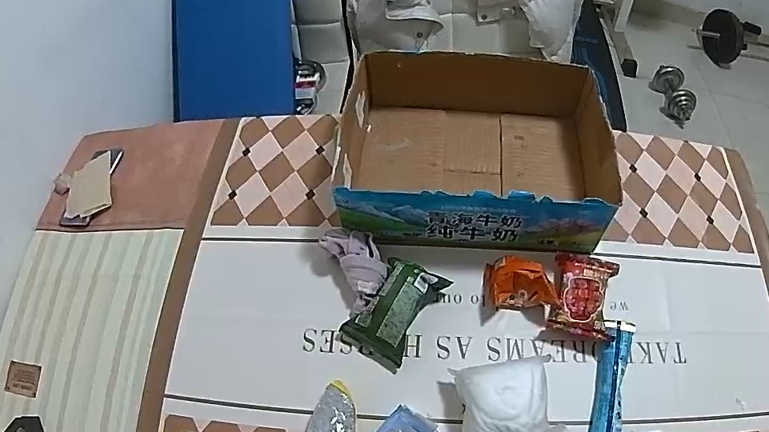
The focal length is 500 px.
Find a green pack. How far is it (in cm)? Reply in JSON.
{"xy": [389, 309], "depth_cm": 57.7}
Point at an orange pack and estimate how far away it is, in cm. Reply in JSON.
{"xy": [518, 282], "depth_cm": 58.3}
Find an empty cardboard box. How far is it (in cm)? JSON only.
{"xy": [474, 141], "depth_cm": 71.1}
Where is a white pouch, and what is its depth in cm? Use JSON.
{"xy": [502, 413], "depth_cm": 51.4}
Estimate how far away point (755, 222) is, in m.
0.668
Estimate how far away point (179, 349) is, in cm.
57.8
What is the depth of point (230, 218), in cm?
65.9
